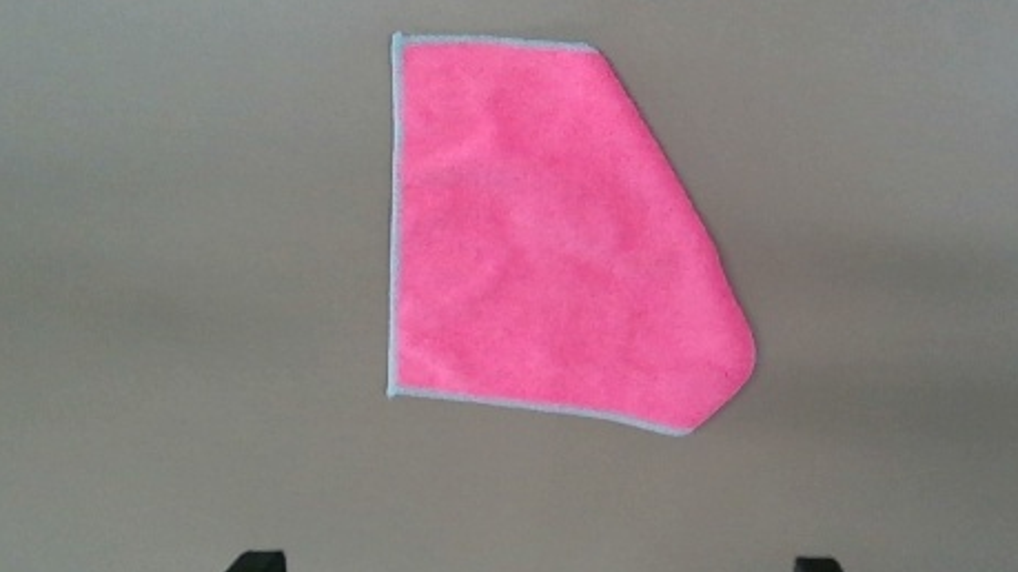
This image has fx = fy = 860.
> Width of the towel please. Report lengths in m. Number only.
0.197
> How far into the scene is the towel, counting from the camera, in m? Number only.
0.543
